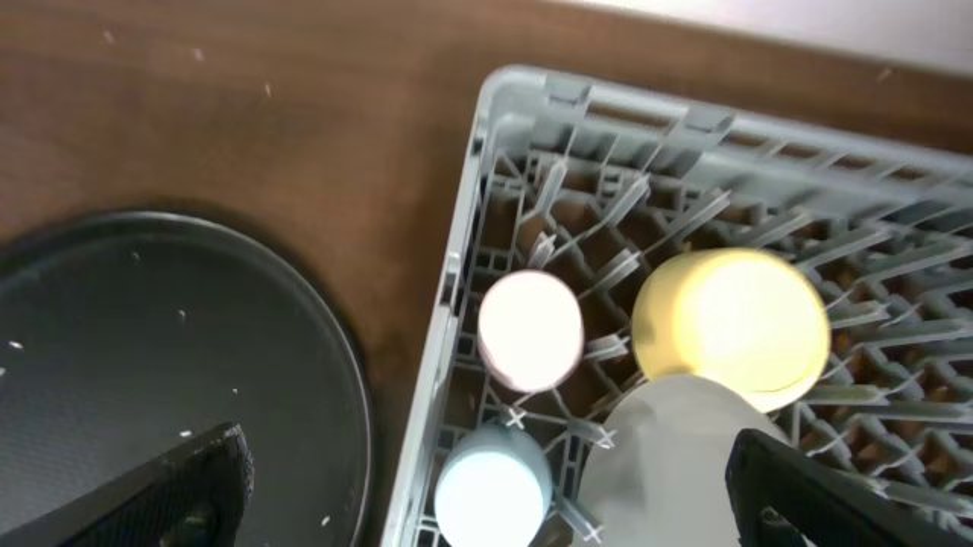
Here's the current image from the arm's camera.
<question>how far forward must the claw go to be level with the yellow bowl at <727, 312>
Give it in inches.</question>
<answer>7.5 inches</answer>
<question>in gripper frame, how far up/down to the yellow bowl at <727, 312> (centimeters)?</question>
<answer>7.5 centimeters down</answer>
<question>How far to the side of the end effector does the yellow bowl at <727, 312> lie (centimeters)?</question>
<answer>14.7 centimeters right</answer>
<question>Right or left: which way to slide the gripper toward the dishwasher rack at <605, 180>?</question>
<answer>right</answer>
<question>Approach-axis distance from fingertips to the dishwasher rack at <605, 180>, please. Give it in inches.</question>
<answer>12.8 inches</answer>
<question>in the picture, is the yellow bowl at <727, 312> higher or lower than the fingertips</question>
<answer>higher</answer>
